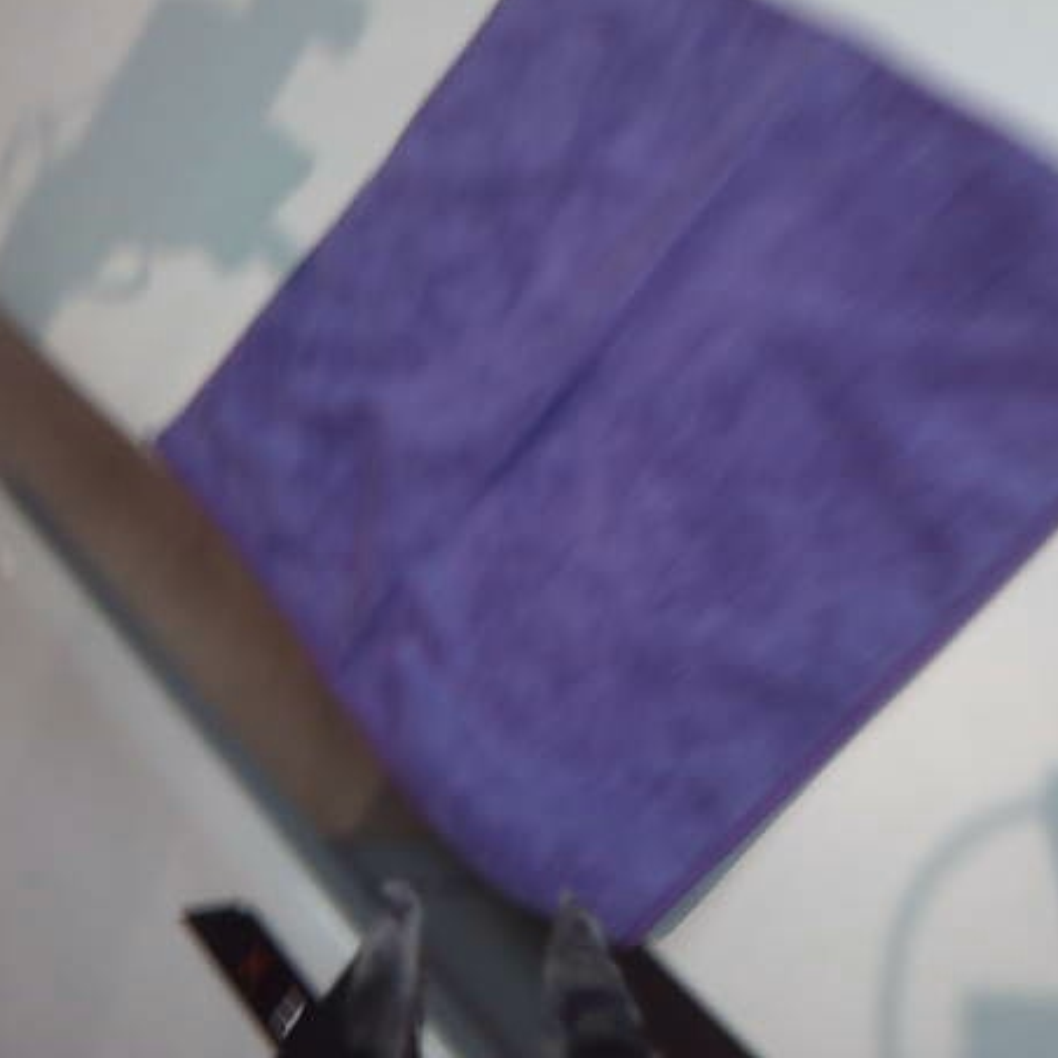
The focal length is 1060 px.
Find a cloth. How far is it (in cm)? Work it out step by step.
Position in the image: (696, 452)
Opposite edges: (399, 776), (921, 84)
Span in pixels = sqrt((921 - 399)^2 + (776 - 84)^2) = 867 px
True span: about 29.2 cm
Depth = focal length * true span / span in pixels = 1060 * 29.2 / 867 = 35.7 cm
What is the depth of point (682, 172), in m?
0.386
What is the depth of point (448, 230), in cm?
42.9
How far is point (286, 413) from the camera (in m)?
0.445
